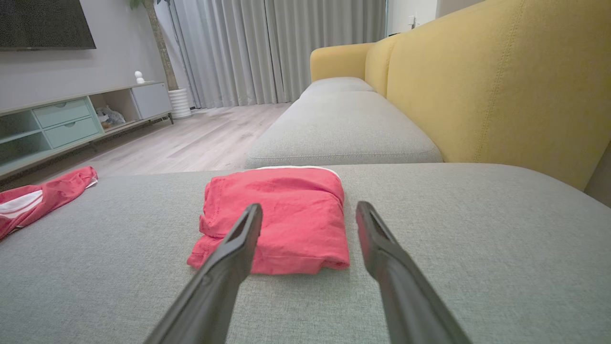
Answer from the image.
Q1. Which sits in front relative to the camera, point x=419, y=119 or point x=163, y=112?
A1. point x=419, y=119

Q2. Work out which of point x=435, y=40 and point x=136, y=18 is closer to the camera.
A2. point x=435, y=40

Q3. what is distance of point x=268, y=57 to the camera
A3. 3.32 m

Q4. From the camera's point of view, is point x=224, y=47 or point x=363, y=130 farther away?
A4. point x=224, y=47

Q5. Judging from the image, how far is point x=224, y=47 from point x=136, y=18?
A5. 1.06 m

